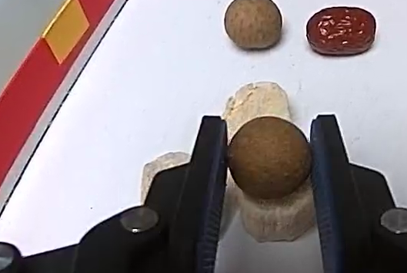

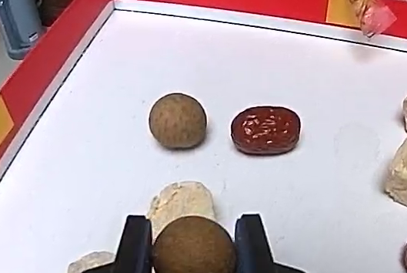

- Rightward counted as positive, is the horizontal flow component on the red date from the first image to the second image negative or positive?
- negative
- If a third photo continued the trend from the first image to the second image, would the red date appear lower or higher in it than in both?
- lower
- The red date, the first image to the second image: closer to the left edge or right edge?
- left edge
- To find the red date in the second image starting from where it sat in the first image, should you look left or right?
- left
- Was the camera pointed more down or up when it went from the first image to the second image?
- up
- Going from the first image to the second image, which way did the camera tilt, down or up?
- up
